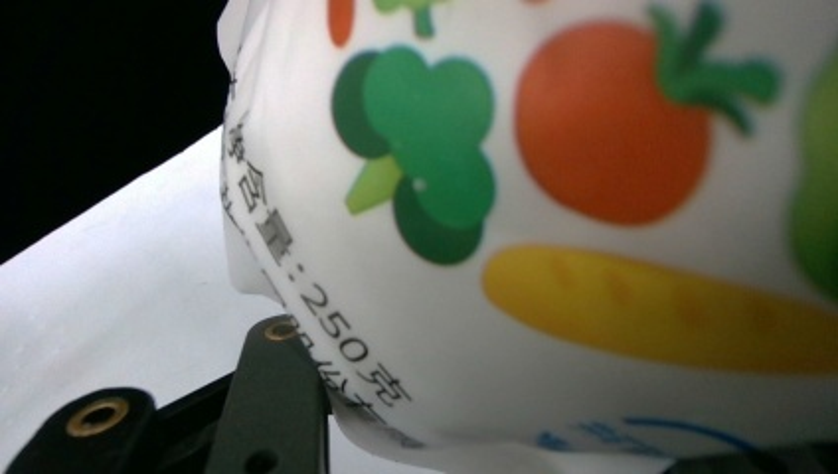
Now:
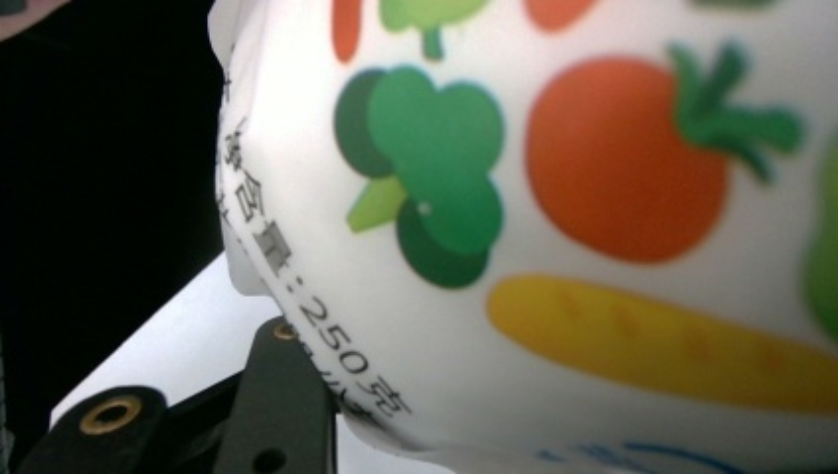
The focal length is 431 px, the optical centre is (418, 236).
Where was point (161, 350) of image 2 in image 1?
[52, 278]
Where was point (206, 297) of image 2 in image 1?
[115, 225]
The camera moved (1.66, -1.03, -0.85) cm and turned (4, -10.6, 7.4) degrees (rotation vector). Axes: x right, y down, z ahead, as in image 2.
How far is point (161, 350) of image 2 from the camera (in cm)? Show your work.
In image 1: (52, 278)
Lens distortion: small
Corrected for the turn = (52, 278) rotated by (-4, 10.6, -7.4) degrees = (177, 339)
Disparity in x = 177 − 161 = 16 px
Pixels from centre = 177 − 418 = -241 px
Depth = (focal length × move right − pixels from centre × move ahead) / disparity = (431 × 1.66 − (-241) × (-0.85)) / 16 = (715.46 − 204.85) / 16 = 510.61 / 16 = 31.9 cm
